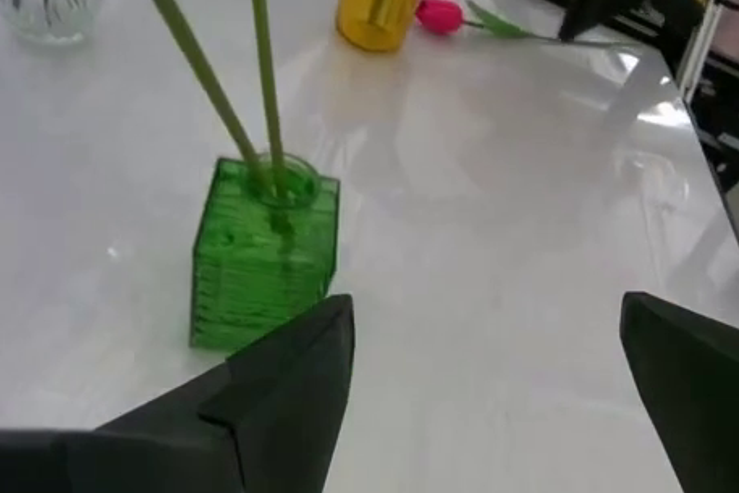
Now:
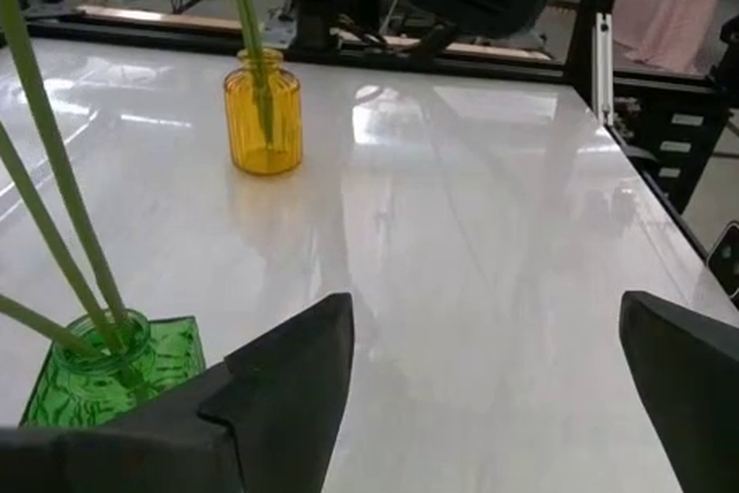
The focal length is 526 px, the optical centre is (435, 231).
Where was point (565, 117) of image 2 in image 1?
[640, 79]
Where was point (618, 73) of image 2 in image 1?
[711, 52]
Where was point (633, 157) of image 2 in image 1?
[702, 141]
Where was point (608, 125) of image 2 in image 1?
[686, 102]
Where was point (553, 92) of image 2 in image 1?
[639, 51]
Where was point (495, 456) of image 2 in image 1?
[544, 376]
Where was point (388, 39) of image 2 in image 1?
out of view
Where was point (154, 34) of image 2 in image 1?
out of view
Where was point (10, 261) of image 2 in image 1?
[120, 62]
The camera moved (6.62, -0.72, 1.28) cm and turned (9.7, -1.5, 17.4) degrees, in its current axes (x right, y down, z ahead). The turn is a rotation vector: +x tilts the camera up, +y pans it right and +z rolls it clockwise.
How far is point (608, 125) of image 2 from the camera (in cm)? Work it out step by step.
In image 1: (686, 102)
Lens distortion: small
With the camera's turn undone = (686, 102) rotated by (-9.7, 1.5, -17.4) degrees = (657, 123)
Disparity in x = 657 - 608 = 49 px
Pixels from centre = 657 - 435 = 222 px
Depth = (focal length × move right - pixels from centre × move ahead) / disparity = (526 × 6.62 - 222 × 1.28) / 49 = (3482.12 - 284.16) / 49 = 3197.96 / 49 = 65.3 cm
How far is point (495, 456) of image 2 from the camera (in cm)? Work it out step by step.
In image 1: (544, 376)
Lens distortion: small
With the camera's turn undone = (544, 376) rotated by (-9.7, 1.5, -17.4) degrees = (620, 432)
Disparity in x = 620 - 495 = 125 px
Pixels from centre = 620 - 435 = 185 px
Depth = (focal length × move right - pixels from centre × move ahead) / disparity = (526 × 6.62 - 185 × 1.28) / 125 = (3482.12 - 236.8) / 125 = 3245.32 / 125 = 26.0 cm
